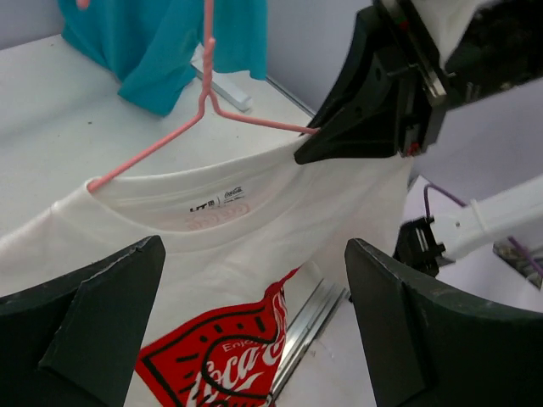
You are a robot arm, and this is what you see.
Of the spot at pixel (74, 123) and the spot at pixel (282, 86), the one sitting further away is the spot at pixel (282, 86).
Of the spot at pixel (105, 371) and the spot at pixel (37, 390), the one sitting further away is the spot at pixel (105, 371).
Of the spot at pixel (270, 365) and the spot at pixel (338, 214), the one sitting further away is the spot at pixel (270, 365).
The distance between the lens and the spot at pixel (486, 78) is 20 centimetres.
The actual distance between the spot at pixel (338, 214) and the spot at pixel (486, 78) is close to 17 centimetres.
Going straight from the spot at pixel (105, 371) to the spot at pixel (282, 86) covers 80 centimetres.
